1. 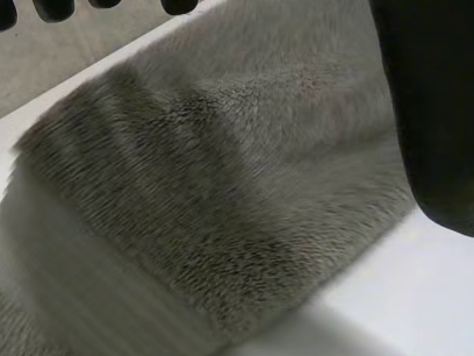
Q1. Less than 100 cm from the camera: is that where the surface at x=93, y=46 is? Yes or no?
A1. Yes

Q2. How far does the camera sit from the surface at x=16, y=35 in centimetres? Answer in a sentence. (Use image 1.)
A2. The camera is 58.6 cm from the surface at x=16, y=35.

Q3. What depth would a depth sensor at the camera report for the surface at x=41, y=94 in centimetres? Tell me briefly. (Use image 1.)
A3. 62.6 cm, roughly.

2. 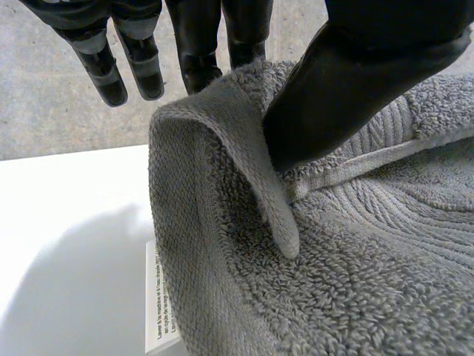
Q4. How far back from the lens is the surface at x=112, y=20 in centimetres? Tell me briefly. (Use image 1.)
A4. Depth: 66.0 cm.

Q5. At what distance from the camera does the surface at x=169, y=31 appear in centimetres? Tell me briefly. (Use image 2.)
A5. Somewhere near 46.9 cm.

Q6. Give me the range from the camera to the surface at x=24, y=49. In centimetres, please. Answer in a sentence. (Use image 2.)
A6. The camera is 41.5 cm from the surface at x=24, y=49.

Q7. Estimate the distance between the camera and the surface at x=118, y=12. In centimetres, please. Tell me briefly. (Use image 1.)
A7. Looks like 66.0 cm.

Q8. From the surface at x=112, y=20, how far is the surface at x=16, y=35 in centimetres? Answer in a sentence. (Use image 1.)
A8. That's roughly 14.3 cm.

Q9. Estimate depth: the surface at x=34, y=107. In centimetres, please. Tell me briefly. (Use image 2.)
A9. Estimated at 43.8 cm.

